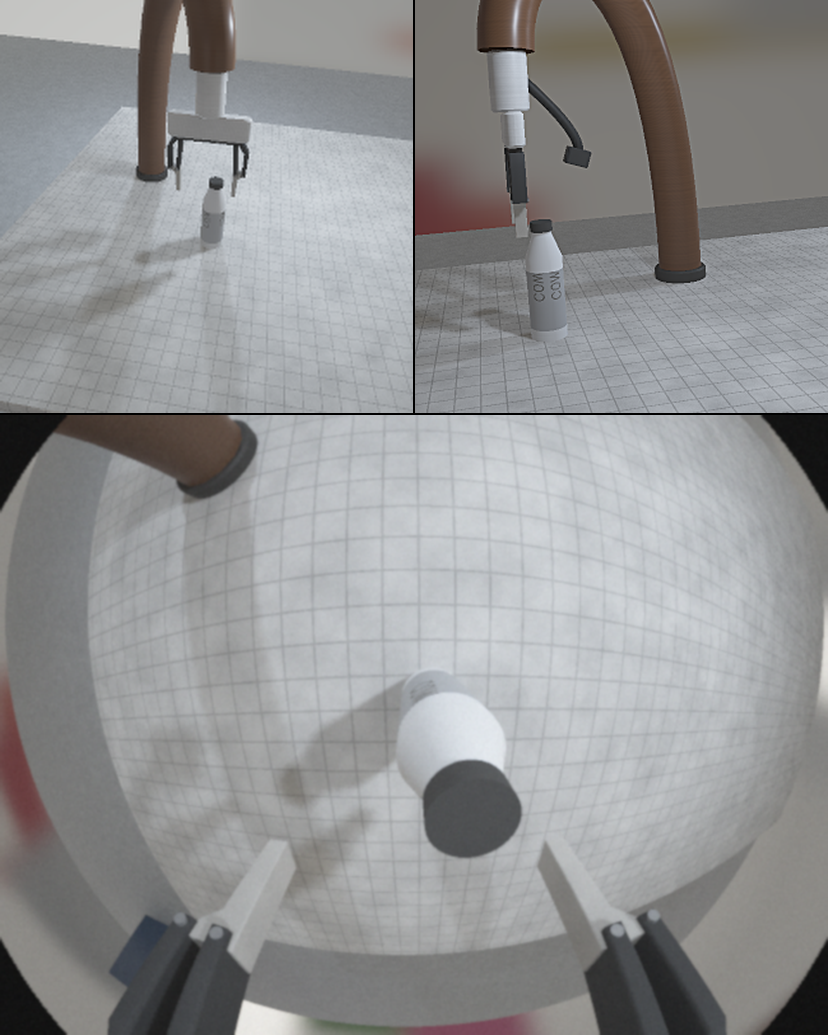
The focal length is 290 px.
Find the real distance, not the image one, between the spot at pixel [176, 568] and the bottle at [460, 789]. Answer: 0.318 m.
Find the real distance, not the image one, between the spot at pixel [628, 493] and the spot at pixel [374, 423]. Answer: 0.254 m.
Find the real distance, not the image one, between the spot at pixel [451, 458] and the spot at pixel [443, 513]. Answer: 0.059 m.
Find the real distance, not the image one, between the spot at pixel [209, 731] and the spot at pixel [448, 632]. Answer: 0.246 m.
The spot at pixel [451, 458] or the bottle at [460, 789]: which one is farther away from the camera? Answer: The spot at pixel [451, 458].
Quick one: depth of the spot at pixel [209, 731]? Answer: 0.240 m.
